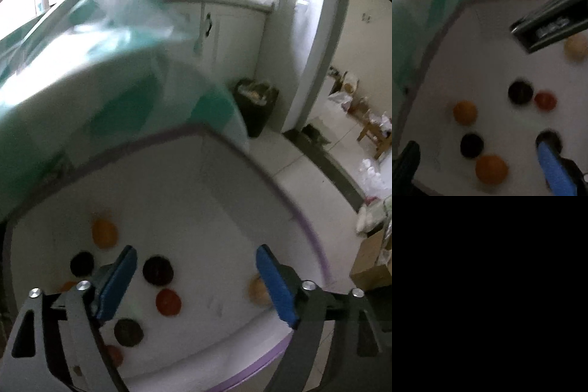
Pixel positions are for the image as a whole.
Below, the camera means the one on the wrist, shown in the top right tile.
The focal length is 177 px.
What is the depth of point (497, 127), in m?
0.282
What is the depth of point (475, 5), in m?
0.309
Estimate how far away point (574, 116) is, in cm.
25.6
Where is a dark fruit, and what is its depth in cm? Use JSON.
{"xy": [471, 145], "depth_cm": 25.7}
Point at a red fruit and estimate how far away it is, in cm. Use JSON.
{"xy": [545, 100], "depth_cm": 26.0}
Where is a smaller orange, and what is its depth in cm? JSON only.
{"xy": [464, 112], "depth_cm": 28.1}
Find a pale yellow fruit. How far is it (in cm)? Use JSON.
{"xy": [575, 48], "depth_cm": 29.3}
